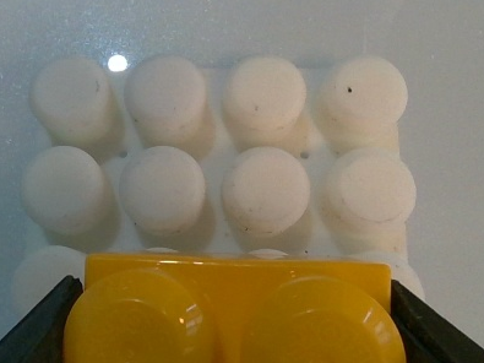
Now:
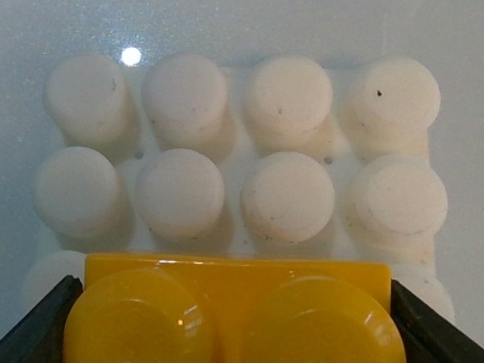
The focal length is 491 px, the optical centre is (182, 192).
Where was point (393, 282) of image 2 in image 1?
on the gripper
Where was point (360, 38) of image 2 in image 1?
[333, 39]
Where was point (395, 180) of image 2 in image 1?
[366, 172]
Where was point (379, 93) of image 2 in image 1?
[349, 90]
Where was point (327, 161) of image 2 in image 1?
[303, 155]
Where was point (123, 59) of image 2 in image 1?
[106, 62]
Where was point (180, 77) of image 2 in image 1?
[161, 78]
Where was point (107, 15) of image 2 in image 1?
[90, 20]
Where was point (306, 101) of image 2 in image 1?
[281, 98]
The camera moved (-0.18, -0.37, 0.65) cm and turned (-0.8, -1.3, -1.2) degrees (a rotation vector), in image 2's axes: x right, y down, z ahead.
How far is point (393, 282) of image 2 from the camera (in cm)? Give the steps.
In image 1: it moves with the camera, so can't triangulate
Depth by eye ≈ 9.7 cm
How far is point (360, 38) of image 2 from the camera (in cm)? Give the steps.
In image 1: (333, 39)
Lens distortion: small
Without the rotation = (333, 39) rotated by (0.8, 1.3, 1.2) degrees = (349, 34)
Disparity in x = 349 - 360 = -11 px
Pixels from centre = 349 - 182 = 167 px
Depth = (focal length * move right - pixels from centre * move ahead) / disparity = (491 * (-0.18) - 167 * 0.65) / (-11) = (-88.38 - 108.55) / (-11) = -196.93 / (-11) = 17.9 cm
